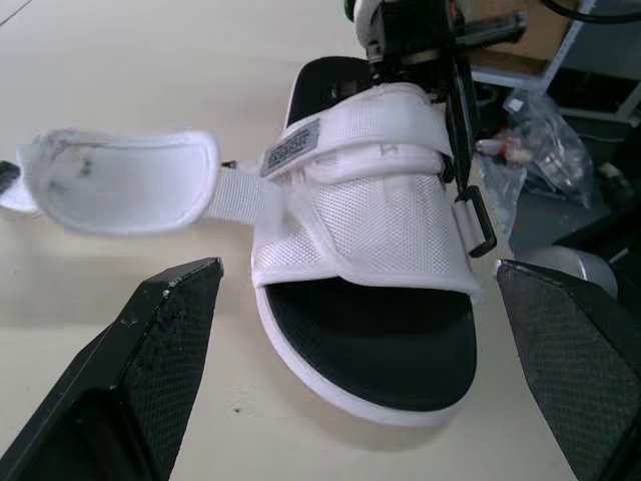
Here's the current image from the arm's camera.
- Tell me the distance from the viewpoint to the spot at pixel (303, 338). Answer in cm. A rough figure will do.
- Estimated at 16 cm.
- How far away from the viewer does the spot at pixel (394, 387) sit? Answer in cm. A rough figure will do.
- 16 cm.
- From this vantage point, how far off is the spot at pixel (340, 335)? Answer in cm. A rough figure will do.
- 17 cm from the camera.
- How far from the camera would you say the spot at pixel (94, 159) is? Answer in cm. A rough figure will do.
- Roughly 15 cm from the viewpoint.
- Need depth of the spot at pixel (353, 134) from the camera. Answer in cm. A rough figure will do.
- It's roughly 17 cm from the lens.
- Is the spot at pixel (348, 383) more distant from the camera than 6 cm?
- yes
